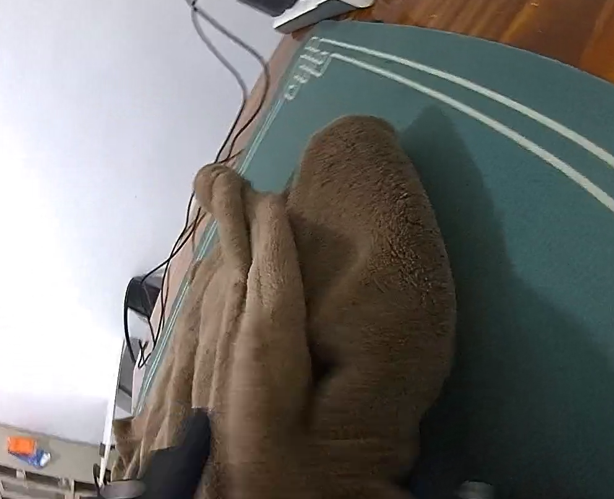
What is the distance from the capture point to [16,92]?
1381 millimetres

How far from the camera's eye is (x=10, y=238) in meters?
1.699

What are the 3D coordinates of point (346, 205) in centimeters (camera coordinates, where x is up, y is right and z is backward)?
(1.6, 1.4, -13.4)

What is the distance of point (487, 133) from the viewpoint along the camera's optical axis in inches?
5.95

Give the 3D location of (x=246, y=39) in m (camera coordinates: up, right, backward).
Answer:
(1.063, -0.282, -1.676)

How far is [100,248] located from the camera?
193.5cm

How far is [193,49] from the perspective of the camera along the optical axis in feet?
5.317

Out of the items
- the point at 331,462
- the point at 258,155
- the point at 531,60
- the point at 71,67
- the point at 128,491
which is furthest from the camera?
the point at 71,67

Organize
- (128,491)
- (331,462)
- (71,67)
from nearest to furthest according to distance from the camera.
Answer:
(128,491)
(331,462)
(71,67)

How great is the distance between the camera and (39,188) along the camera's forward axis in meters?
1.659

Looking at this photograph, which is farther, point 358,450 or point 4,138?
point 4,138

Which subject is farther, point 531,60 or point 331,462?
point 531,60

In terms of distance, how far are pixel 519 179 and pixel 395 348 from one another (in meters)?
0.086

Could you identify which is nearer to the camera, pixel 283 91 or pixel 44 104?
pixel 283 91

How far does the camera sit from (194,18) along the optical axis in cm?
152.4

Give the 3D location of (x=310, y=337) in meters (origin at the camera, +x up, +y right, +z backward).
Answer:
(-0.026, 0.001, -0.109)

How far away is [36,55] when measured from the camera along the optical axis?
1339mm

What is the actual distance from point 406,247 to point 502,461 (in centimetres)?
7.7

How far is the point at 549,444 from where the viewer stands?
0.087 meters

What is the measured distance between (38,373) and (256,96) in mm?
2731

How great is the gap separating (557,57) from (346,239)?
0.427 ft

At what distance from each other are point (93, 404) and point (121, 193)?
1752 mm
